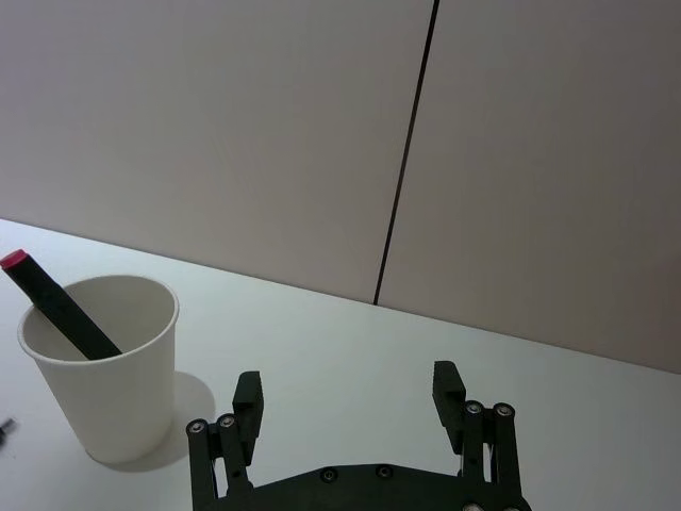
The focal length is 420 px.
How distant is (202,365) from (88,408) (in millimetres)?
140

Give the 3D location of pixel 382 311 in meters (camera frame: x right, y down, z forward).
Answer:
(0.052, 0.066, 0.496)

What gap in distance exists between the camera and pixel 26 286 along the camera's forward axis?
0.25 metres

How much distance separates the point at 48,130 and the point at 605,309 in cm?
64.7

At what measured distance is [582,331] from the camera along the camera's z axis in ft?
1.51

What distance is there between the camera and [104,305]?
0.30 metres

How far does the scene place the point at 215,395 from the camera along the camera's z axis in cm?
36.9

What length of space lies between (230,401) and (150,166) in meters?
0.28

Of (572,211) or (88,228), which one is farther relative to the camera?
(88,228)

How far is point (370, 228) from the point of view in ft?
1.48

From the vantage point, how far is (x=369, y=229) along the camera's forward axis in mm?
452

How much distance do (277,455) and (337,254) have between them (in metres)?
0.22

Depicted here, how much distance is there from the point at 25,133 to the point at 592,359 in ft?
2.31

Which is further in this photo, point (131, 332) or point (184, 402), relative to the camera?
point (184, 402)

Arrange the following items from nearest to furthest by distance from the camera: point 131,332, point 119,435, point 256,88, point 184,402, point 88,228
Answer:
point 119,435 → point 131,332 → point 184,402 → point 256,88 → point 88,228

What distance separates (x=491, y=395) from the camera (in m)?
0.41

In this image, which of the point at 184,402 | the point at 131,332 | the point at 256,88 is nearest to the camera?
the point at 131,332

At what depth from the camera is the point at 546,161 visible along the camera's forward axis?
375mm

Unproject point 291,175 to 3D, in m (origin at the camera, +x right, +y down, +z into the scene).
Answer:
(-0.049, -0.084, 0.439)

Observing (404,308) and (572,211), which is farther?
(404,308)

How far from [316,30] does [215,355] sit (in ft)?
1.03

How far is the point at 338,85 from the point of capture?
15.03 inches

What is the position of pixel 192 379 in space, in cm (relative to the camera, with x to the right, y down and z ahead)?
(-13.3, 11.3, 38.0)
